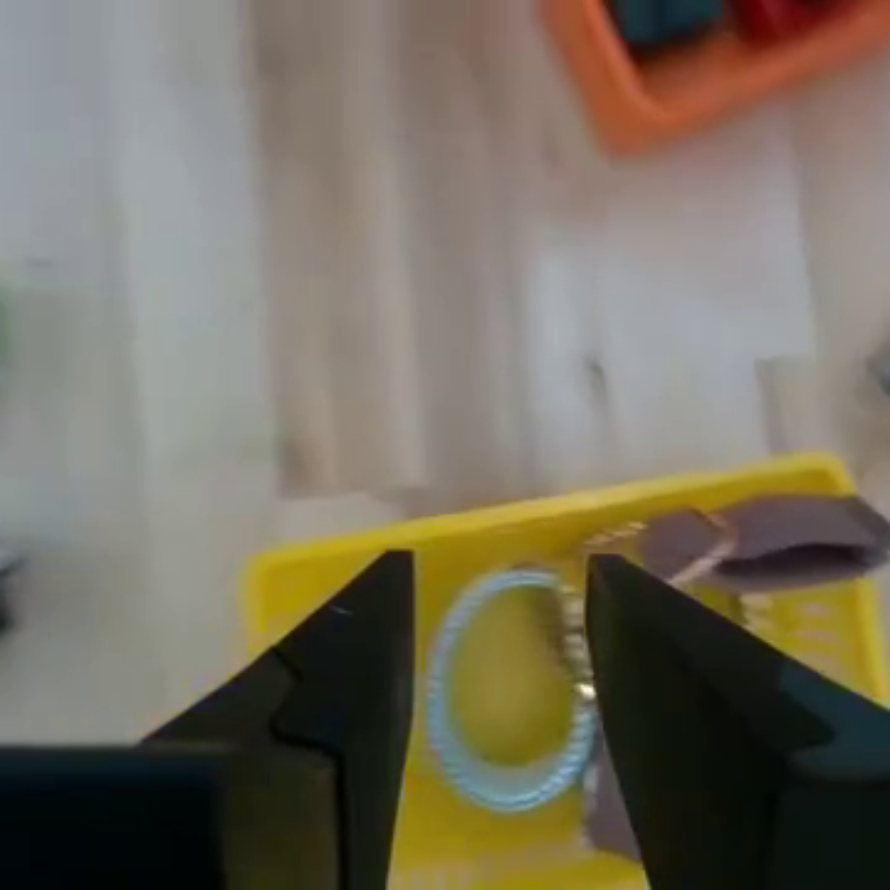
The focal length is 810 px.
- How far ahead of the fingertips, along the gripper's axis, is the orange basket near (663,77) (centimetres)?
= 19.2
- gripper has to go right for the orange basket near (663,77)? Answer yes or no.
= Yes.
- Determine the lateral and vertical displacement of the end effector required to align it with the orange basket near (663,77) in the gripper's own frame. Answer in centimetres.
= 6.6 to the right, then 7.7 up
